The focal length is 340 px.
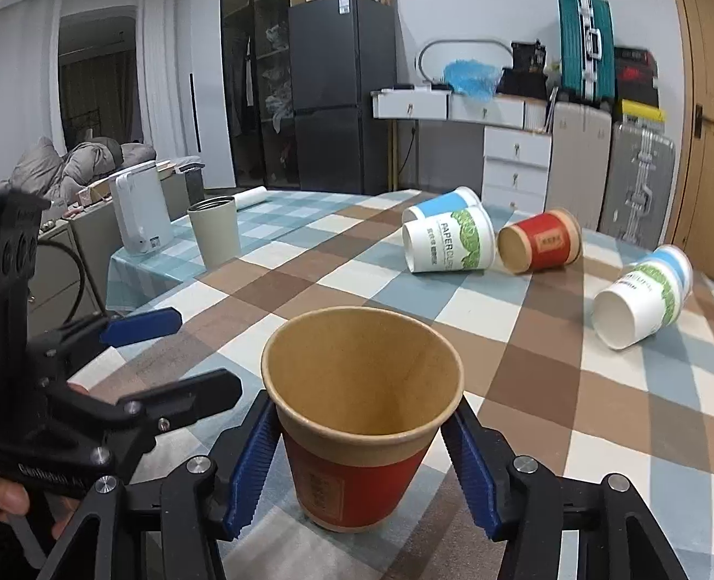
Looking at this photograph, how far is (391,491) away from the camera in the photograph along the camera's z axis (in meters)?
0.111

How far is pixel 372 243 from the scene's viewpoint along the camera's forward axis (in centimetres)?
45.9

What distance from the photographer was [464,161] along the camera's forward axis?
7.191ft

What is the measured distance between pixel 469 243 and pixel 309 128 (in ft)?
7.410

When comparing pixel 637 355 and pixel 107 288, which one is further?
pixel 107 288

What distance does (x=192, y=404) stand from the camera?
4.89 inches

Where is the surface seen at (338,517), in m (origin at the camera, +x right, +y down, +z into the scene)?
(-0.008, 0.097, 0.120)

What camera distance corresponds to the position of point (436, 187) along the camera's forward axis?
2.435 metres

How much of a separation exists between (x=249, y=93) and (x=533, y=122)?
2080 millimetres

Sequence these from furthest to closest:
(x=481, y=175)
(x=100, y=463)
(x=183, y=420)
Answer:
(x=481, y=175), (x=183, y=420), (x=100, y=463)

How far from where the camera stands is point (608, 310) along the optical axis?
240 millimetres

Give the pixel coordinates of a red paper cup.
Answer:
(362, 421)

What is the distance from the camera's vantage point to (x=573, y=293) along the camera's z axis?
12.88 inches

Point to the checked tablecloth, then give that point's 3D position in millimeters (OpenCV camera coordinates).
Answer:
(592, 410), at (171, 84, 188)

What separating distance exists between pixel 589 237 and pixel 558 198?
1.338 m

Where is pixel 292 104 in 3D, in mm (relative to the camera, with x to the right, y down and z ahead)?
(-476, -1394, 2212)

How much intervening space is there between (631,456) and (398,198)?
23.98 inches

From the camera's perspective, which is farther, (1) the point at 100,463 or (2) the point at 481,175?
(2) the point at 481,175

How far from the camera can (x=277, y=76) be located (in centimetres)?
220.4
